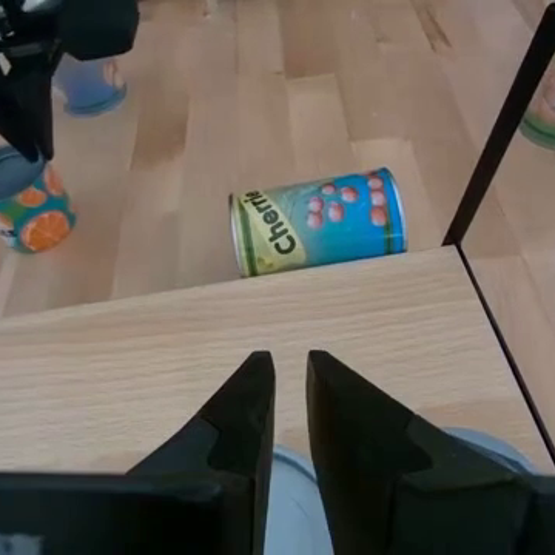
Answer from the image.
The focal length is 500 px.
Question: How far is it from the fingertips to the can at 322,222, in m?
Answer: 0.189 metres away.

